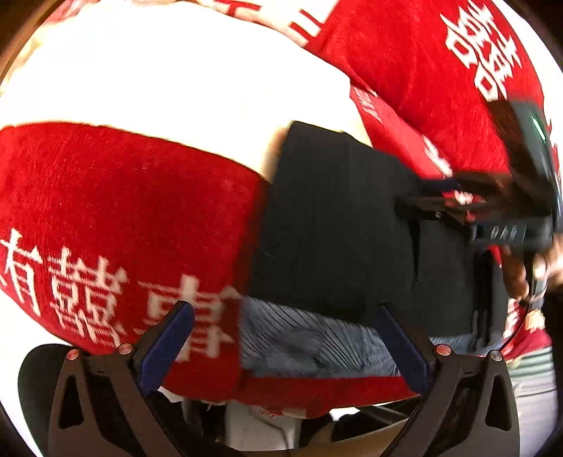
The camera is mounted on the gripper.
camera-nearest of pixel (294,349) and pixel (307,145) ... pixel (294,349)
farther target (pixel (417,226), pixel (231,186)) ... pixel (417,226)
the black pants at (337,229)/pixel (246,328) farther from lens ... the black pants at (337,229)
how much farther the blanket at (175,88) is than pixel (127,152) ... 1 inch
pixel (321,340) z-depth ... 4 inches
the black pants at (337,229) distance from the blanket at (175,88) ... 6 inches
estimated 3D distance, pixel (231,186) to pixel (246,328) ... 3 inches
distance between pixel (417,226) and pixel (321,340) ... 5 inches
